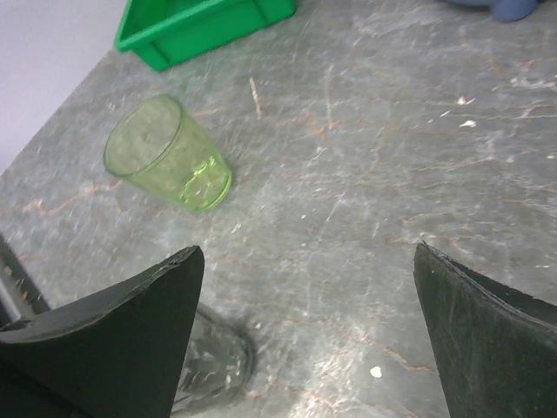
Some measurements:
From the image, the width of the green cup is estimated at 3 inches.
Out of the green cup and the green tray, the one further from the camera is the green tray.
Taking its longest dimension, the green cup measures about 4 inches.
